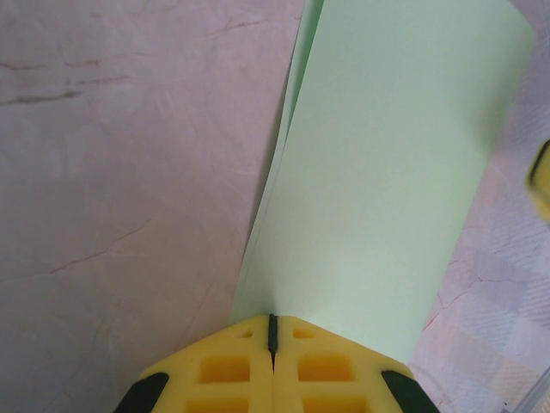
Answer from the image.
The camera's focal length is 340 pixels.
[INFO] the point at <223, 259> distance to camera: 78 mm
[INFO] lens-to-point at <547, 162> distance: 90 mm
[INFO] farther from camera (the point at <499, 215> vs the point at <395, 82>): the point at <499, 215>
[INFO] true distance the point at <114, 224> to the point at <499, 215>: 190 mm
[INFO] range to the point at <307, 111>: 79 mm
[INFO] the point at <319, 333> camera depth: 78 mm
